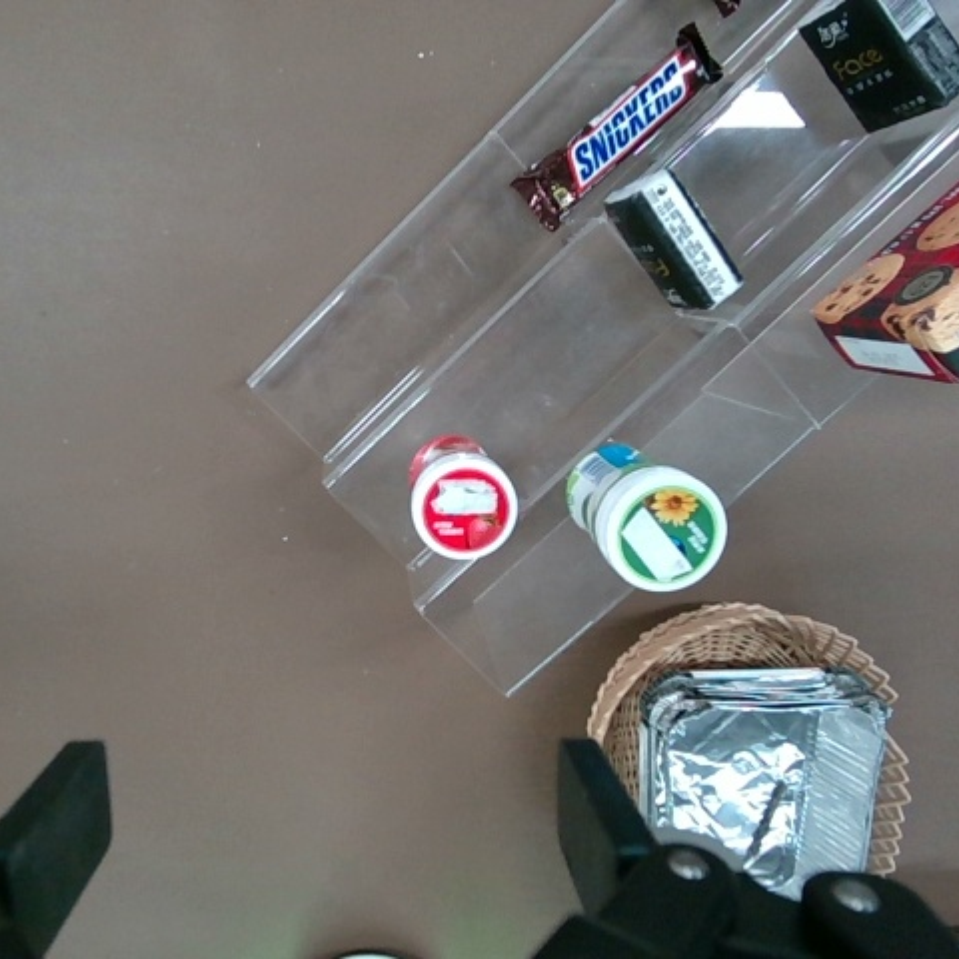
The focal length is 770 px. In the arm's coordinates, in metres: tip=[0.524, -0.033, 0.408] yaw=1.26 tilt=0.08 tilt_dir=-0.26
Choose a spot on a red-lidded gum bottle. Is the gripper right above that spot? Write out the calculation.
Red-lidded gum bottle: at (458, 502)
Where the gripper would land: (369, 458)
Gap right in the picture ≈ 0.048 m
Gap up in the picture ≈ -0.009 m
Picture right, in the arm's axes = (cos(yaw), sin(yaw)) = (cos(1.26), sin(1.26)) = (0.306, 0.952)
Picture up, in the arm's axes = (-sin(yaw), cos(yaw)) = (-0.952, 0.306)
Move = gap right · picture right + gap up · picture up = 0.048 · (0.306, 0.952) + (-0.009) · (-0.952, 0.306) = (0.023, 0.043) m
New position = tip + move = (0.524, -0.033) + (0.023, 0.043) = (0.547, 0.010) m
Distance to move = √(0.023² + 0.043²) = 0.049 m
Lined up (within 0.02 m)? 0.049 ≥ 0.02, so no
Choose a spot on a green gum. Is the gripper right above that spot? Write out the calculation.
Green gum: at (650, 520)
Where the gripper would land: (369, 458)
Gap right in the picture ≈ 0.126 m
Gap up in the picture ≈ -0.005 m
Picture right, in the arm's axes = (cos(yaw), sin(yaw)) = (cos(1.26), sin(1.26)) = (0.306, 0.952)
Picture up, in the arm's axes = (-sin(yaw), cos(yaw)) = (-0.952, 0.306)
Move = gap right · picture right + gap up · picture up = 0.126 · (0.306, 0.952) + (-0.005) · (-0.952, 0.306) = (0.043, 0.118) m
New position = tip + move = (0.524, -0.033) + (0.043, 0.118) = (0.567, 0.085) m
Distance to move = √(0.043² + 0.118²) = 0.126 m
Lined up (within 0.02 m)? 0.126 ≥ 0.02, so no
